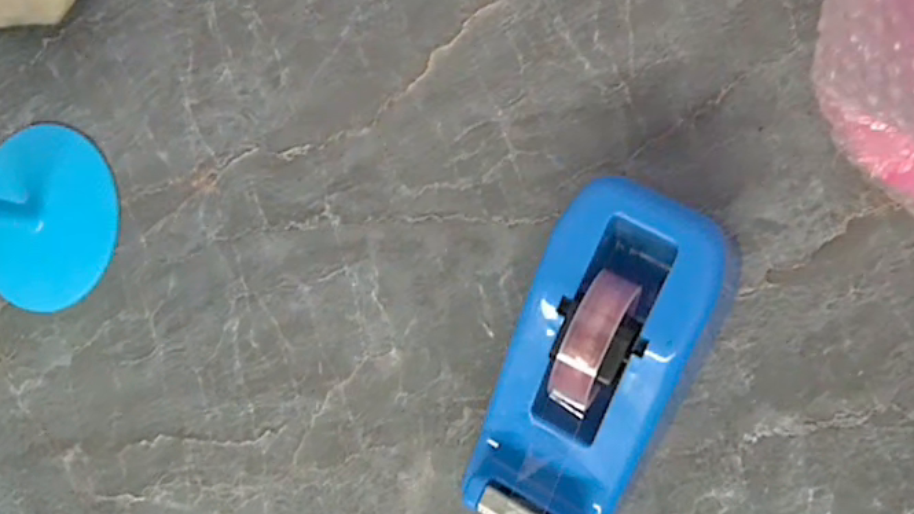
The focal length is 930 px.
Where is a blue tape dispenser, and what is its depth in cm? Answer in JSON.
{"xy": [627, 303], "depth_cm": 28.1}
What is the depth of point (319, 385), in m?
0.36
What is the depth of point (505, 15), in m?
0.35
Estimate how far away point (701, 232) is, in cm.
27.9
